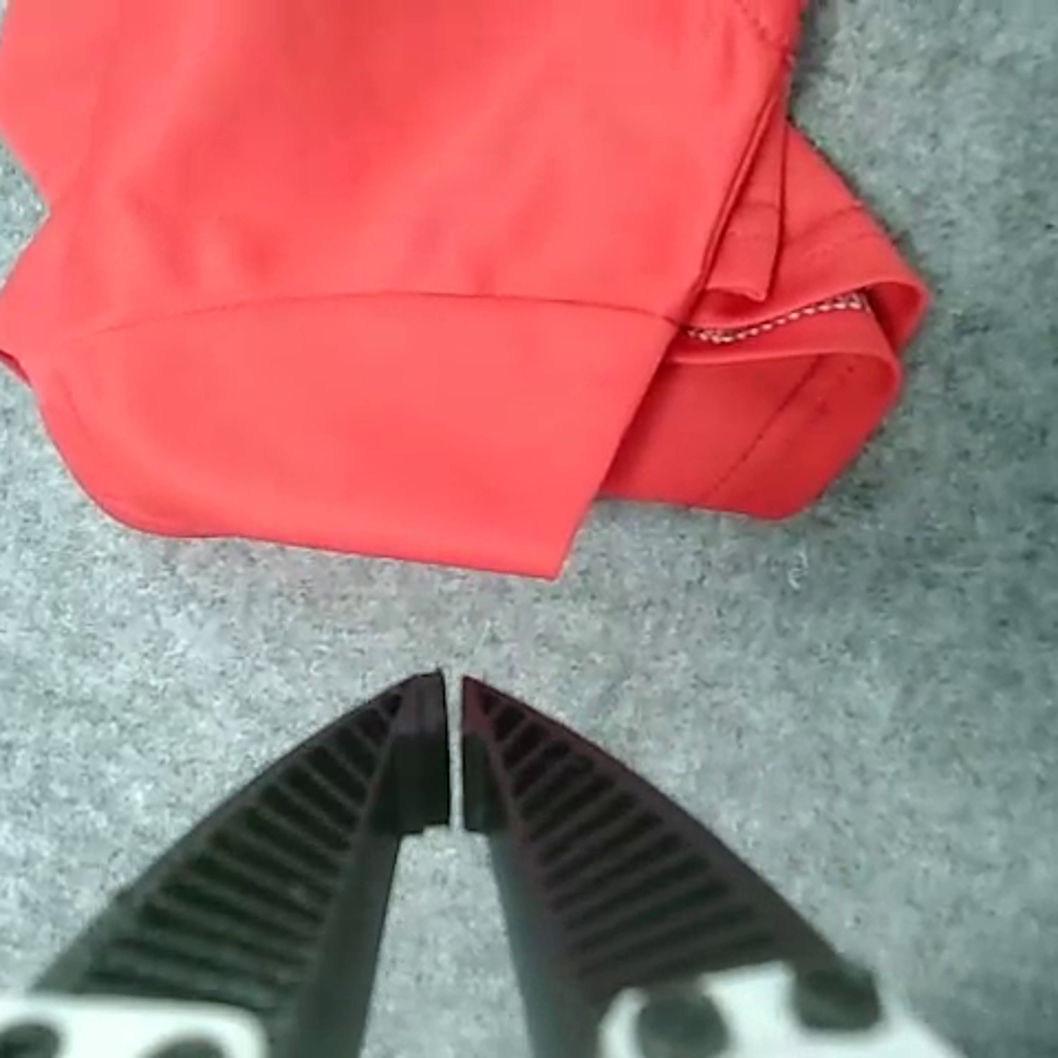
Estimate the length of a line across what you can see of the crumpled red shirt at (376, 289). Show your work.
Actual size ≈ 18.6 cm
Edges: (1, 289), (922, 289)
Size in the image = 922 − 1 = 921 px
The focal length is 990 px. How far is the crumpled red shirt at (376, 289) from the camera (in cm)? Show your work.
Distance from the camera = focal length × actual size / size in the image = 990 × 18.6 / 921 = 20.0 cm
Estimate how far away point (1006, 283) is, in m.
0.20
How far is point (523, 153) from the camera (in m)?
0.19
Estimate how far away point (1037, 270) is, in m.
0.20
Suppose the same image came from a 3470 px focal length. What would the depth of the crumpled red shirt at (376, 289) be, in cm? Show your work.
Distance from the camera = focal length × actual size / size in the image = 3470 × 18.6 / 921 = 70.1 cm
